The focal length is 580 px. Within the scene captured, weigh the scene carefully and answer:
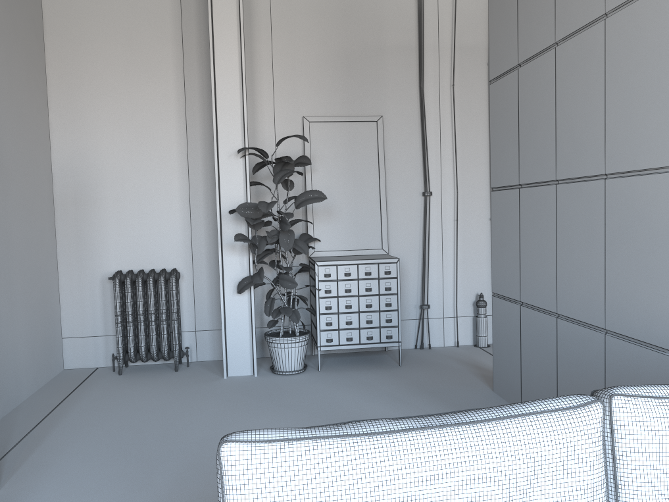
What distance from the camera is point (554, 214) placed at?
358cm

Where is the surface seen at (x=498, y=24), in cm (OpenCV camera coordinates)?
(121, -167, 429)

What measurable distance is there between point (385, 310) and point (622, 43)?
317cm

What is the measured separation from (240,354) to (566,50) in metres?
3.62

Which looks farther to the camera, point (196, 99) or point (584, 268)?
point (196, 99)

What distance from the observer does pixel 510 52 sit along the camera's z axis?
13.5 ft

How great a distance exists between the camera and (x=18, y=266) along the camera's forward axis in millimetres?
4768

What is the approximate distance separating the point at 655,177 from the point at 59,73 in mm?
5223

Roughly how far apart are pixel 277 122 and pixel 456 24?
7.02 feet

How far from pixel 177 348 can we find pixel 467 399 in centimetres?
274

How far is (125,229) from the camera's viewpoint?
5.75 meters

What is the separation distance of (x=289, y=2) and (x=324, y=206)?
2.06 meters

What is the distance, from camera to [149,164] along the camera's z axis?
5.75 m

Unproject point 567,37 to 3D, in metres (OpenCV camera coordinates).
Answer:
(1.35, -1.24, 3.38)

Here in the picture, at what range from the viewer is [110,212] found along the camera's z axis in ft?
18.8

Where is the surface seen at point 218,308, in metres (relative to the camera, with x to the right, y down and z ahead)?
(-1.18, 0.59, 5.92)

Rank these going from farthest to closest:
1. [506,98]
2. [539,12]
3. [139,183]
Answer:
1. [139,183]
2. [506,98]
3. [539,12]

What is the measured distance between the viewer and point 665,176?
2.60m

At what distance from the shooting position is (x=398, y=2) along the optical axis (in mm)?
5967

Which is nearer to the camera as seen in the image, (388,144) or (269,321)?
(269,321)

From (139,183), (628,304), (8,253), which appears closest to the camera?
(628,304)

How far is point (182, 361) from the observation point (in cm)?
590

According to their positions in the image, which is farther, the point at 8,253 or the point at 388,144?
the point at 388,144
